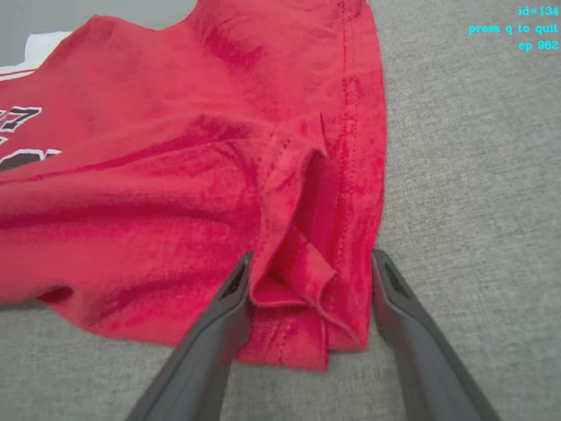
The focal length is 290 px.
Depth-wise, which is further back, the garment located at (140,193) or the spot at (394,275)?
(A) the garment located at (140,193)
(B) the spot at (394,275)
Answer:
A
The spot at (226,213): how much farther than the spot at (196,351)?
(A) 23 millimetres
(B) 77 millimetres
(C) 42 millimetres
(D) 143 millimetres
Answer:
C
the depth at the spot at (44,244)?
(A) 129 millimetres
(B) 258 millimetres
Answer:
A
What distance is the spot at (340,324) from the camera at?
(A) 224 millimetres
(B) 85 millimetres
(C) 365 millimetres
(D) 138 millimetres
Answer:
B
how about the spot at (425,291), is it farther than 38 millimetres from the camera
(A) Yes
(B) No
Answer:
A
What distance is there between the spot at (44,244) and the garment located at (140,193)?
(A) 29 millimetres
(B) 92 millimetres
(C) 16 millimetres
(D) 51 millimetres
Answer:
D
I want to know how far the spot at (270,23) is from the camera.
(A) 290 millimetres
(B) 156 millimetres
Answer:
B
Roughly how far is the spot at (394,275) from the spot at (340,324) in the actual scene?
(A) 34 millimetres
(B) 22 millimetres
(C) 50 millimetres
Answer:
B
